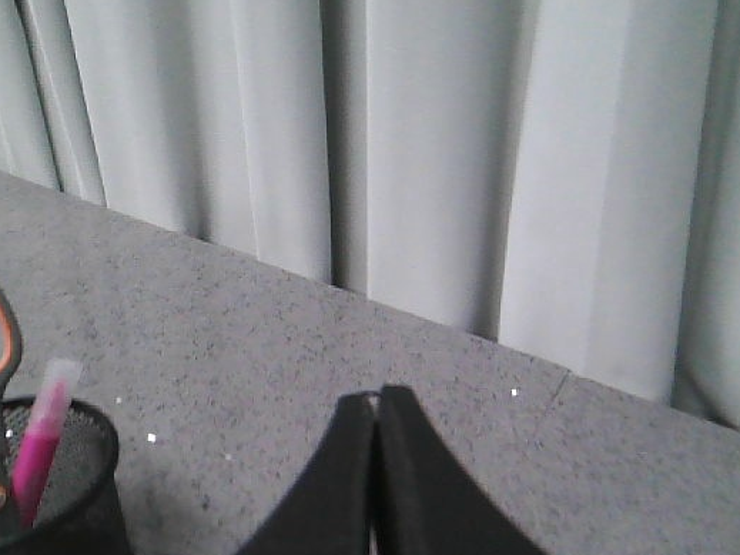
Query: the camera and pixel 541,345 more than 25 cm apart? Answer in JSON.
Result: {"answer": true}
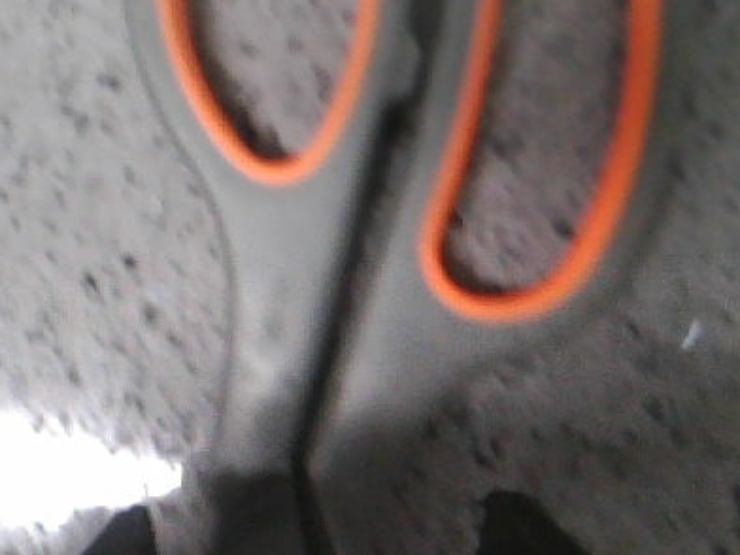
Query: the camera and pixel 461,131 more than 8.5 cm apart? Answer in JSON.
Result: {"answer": true}
